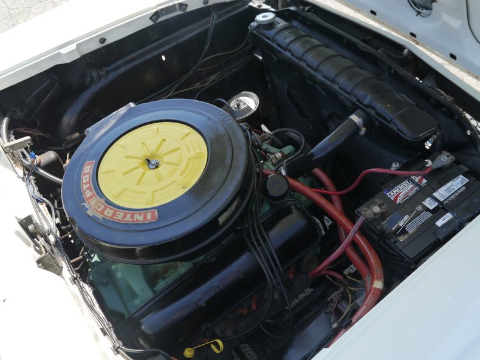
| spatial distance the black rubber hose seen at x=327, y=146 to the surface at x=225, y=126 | 0.25 m |
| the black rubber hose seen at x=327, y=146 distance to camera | 1.47 m |
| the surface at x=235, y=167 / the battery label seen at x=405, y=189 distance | 0.38 m |
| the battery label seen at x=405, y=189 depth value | 1.37 m |
